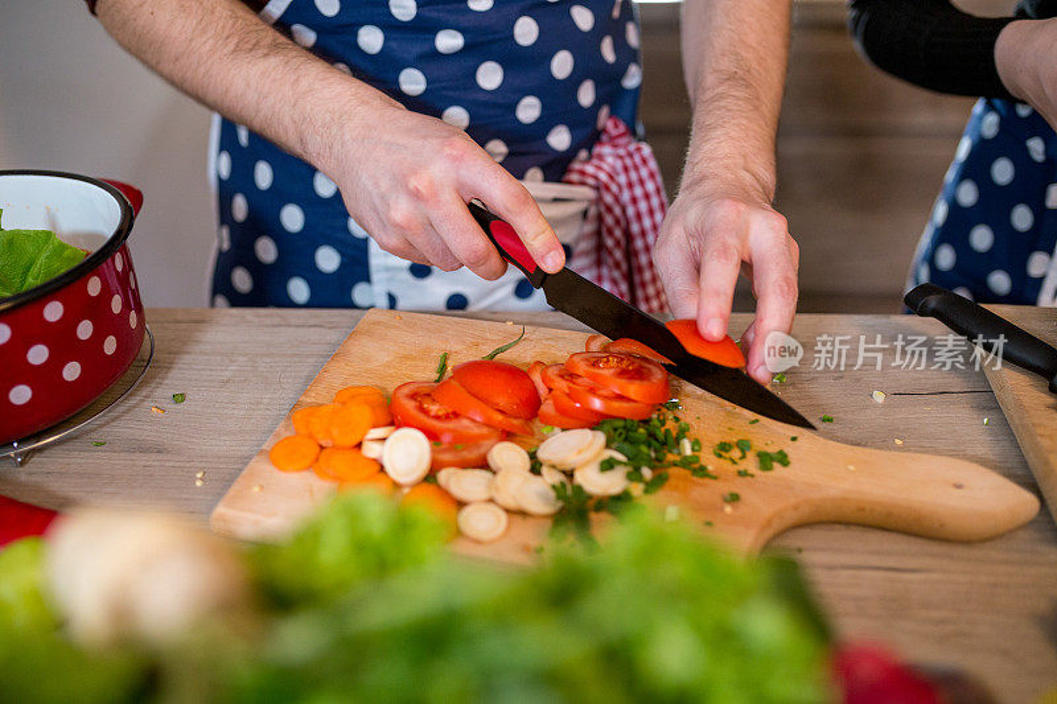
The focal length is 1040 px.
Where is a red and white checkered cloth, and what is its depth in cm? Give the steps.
Location: (621, 217)
Opposite edges: (613, 118), (632, 304)
Apparent span = √((632 - 613)² + (304 - 118)²) = 187 px
Real span ≈ 17.4 cm
Distance = focal length · real span / apparent span = 1040 · 17.4 / 187 = 96.8 cm
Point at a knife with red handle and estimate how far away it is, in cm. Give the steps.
Location: (633, 326)
Opposite edges: (469, 208), (813, 427)
Apparent span = √((813 - 469)² + (427 - 208)²) = 408 px
Real span ≈ 28.0 cm
Distance = focal length · real span / apparent span = 1040 · 28.0 / 408 = 71.4 cm
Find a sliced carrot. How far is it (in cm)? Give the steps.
Location: (346, 464)
Opposite edges: (319, 460), (379, 469)
Apparent span = √((379 - 319)² + (469 - 460)²) = 61 px
Real span ≈ 3.9 cm
Distance = focal length · real span / apparent span = 1040 · 3.9 / 61 = 66.5 cm
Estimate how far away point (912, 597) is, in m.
0.590
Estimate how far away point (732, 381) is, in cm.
69.9
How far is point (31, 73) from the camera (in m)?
1.247
